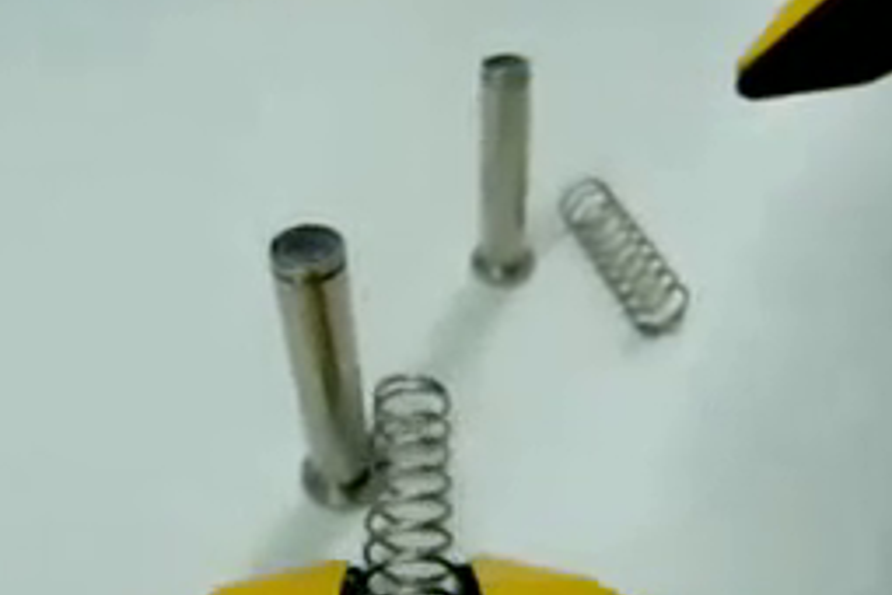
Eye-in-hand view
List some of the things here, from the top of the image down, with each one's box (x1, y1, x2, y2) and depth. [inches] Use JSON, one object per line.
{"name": "metal pin", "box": [472, 52, 535, 287], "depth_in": 7.4}
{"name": "metal pin", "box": [269, 224, 374, 508], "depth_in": 4.3}

